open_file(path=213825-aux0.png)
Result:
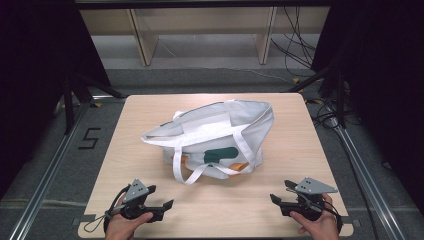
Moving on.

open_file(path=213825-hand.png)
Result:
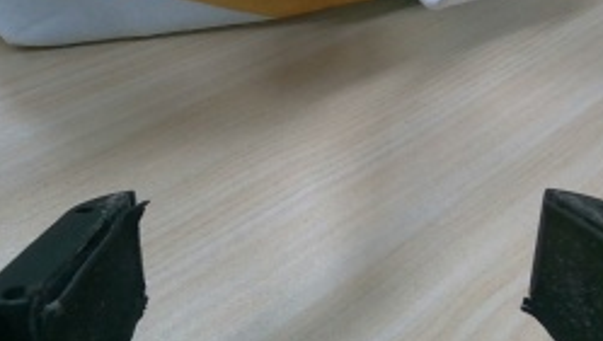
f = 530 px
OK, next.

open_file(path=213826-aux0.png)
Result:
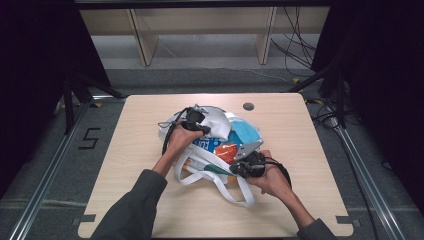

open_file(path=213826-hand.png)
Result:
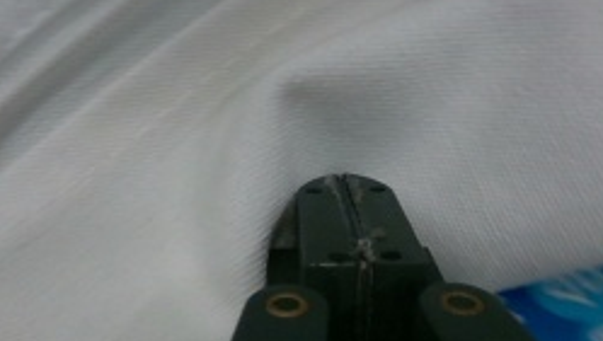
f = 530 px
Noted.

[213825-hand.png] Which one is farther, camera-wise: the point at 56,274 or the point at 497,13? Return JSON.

{"result": "point at 497,13"}

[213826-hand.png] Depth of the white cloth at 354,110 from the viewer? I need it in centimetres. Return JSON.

{"result_cm": 11.0}

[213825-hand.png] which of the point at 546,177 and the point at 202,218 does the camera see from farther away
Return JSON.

{"result": "point at 546,177"}

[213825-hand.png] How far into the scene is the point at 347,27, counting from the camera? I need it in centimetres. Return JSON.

{"result_cm": 21.9}

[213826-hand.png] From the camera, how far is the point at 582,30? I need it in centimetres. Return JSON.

{"result_cm": 9.7}

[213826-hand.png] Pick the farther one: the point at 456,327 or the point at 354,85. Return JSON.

{"result": "point at 354,85"}

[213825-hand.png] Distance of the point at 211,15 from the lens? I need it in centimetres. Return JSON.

{"result_cm": 19.5}

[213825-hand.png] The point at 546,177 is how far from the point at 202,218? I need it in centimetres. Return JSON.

{"result_cm": 11.9}

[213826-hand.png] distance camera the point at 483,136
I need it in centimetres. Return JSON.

{"result_cm": 10.2}

